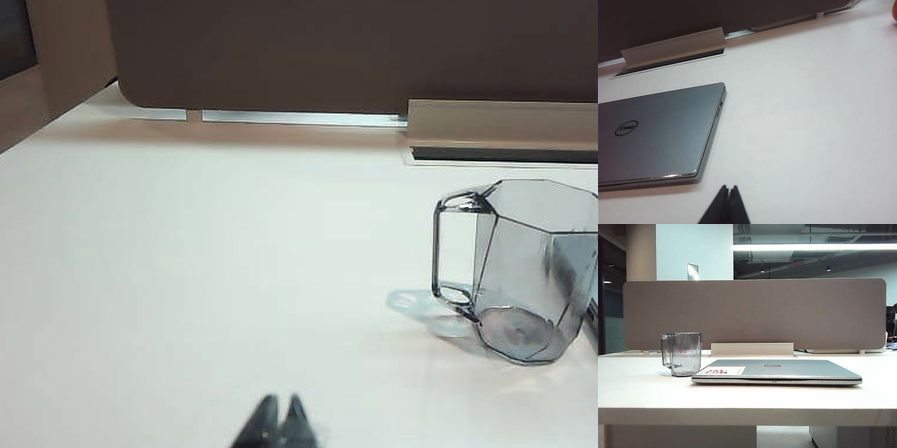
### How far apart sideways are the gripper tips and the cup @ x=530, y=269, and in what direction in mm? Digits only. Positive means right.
124

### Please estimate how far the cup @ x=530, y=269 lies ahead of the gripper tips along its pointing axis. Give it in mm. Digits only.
193

